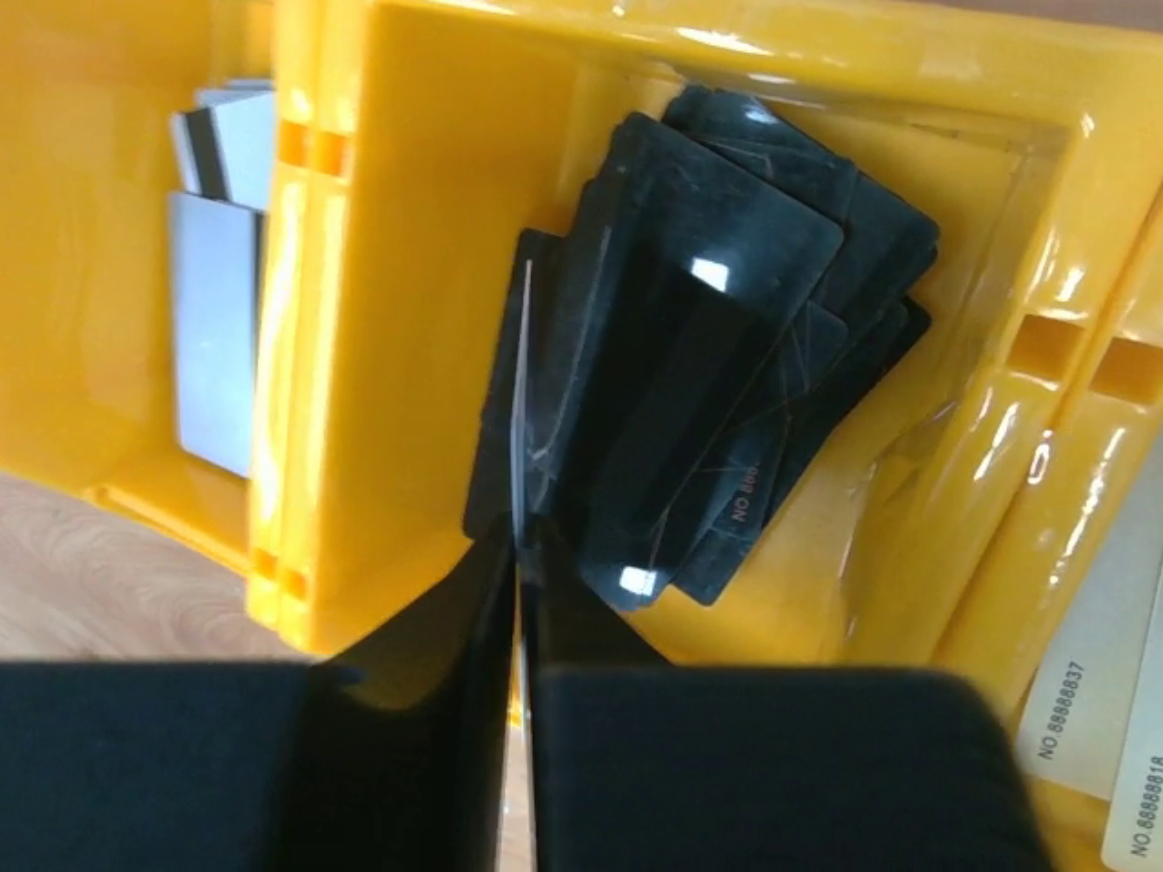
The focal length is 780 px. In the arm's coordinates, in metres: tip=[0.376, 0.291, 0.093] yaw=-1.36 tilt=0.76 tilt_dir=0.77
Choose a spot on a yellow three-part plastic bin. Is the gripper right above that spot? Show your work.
Yellow three-part plastic bin: at (458, 99)
Going straight down, the gripper lands at: (615, 472)
Offset right in the image ≈ -0.019 m
Offset up in the image ≈ 0.081 m
Image right, in the arm's axes = (cos(yaw), sin(yaw)) = (cos(-1.36), sin(-1.36)) = (0.209, -0.978)
Image up, in the arm's axes = (-sin(yaw), cos(yaw)) = (0.978, 0.209)
Move = offset right × image right + offset up × image up = -0.019 × (0.209, -0.978) + 0.081 × (0.978, 0.209) = (0.075, 0.036) m
New position = tip + move = (0.376, 0.291) + (0.075, 0.036) = (0.451, 0.327) m
Length of the move = √(0.075² + 0.036²) = 0.083 m
Lined up (within 0.02 m)? 0.083 ≥ 0.02, so no
